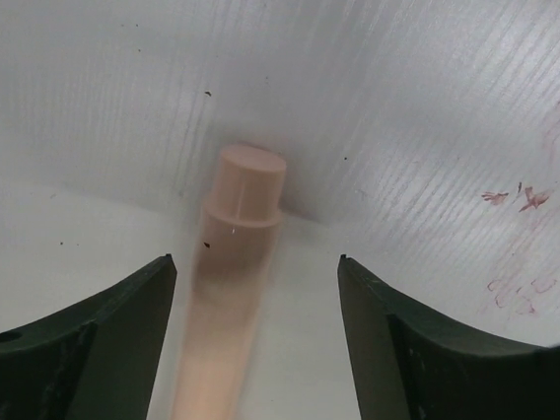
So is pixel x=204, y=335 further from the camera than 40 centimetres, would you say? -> No.
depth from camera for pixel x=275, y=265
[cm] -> Roughly 18.3 centimetres from the viewpoint.
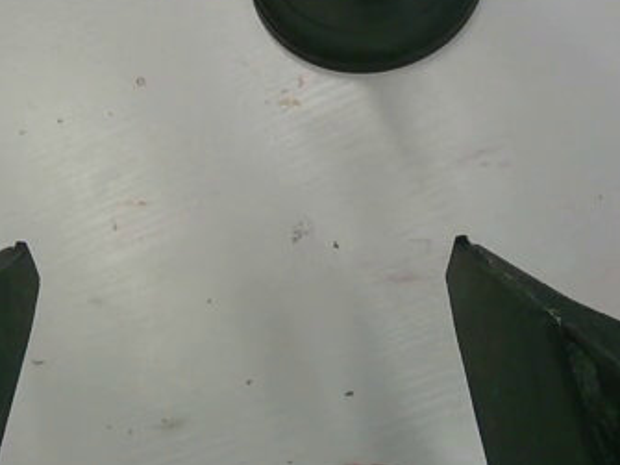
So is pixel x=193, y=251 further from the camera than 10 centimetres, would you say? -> Yes.
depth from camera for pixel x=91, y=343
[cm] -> Roughly 31.2 centimetres from the viewpoint.
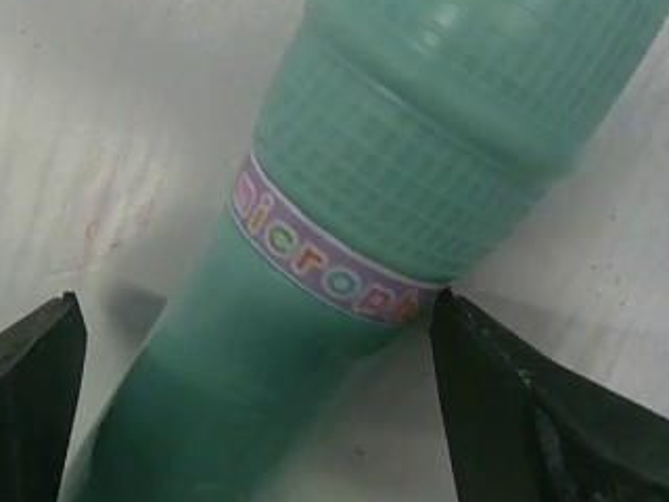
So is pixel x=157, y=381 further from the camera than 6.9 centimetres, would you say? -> Yes.
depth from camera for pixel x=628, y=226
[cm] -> Roughly 14.8 centimetres from the viewpoint.
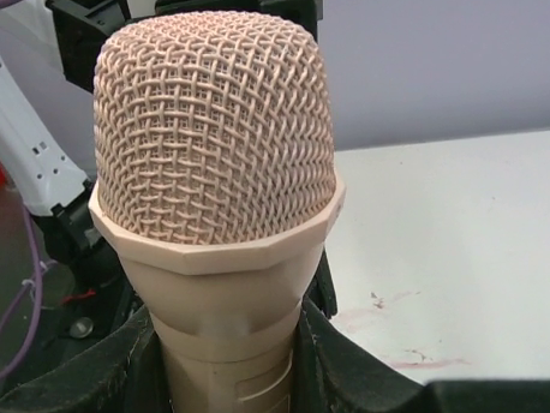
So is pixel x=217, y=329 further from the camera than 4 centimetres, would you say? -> Yes.
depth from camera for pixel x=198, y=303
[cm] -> Roughly 7.9 centimetres from the viewpoint.
